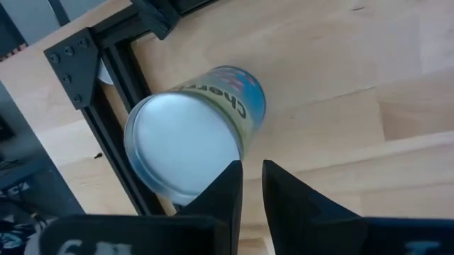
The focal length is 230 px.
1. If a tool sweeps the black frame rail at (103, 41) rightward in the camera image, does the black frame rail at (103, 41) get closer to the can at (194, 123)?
yes
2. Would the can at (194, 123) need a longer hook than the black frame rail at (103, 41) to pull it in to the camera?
no
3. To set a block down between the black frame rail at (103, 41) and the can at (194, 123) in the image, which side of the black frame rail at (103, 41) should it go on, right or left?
right
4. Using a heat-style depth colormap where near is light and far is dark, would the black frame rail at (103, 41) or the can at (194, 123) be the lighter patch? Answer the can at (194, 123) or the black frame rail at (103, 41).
the can
